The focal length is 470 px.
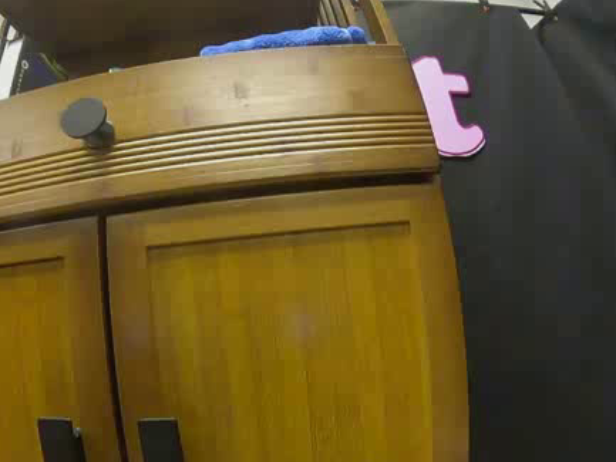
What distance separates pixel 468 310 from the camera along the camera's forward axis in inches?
38.00

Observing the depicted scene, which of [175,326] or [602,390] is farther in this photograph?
[602,390]

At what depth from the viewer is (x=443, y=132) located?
1.079 m

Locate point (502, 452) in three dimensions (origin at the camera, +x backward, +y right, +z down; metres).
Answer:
(-0.863, 0.472, 0.550)

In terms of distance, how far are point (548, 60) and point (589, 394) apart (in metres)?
0.993

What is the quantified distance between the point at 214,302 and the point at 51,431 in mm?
169

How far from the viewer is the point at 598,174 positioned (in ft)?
3.138

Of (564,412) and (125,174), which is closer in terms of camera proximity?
(125,174)

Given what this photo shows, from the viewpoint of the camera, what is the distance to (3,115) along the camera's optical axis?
1.164 ft

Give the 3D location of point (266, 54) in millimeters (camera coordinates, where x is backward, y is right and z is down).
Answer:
(-387, -32, -184)

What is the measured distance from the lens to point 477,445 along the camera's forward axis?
2.867ft

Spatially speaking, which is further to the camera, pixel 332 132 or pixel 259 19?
pixel 259 19

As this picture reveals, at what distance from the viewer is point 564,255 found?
97.8 cm

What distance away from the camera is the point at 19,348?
0.307 meters

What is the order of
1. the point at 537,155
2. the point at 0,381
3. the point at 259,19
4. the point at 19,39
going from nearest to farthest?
1. the point at 0,381
2. the point at 19,39
3. the point at 259,19
4. the point at 537,155

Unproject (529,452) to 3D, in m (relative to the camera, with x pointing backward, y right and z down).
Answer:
(-0.854, 0.544, 0.553)

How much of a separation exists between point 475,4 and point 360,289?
1.311 meters

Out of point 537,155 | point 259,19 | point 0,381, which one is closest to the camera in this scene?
point 0,381

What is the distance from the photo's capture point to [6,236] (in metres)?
0.328

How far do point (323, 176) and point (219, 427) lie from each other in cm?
23.1

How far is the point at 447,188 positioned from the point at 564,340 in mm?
491

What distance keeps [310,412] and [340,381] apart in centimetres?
3.5

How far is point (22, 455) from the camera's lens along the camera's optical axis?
0.282 metres
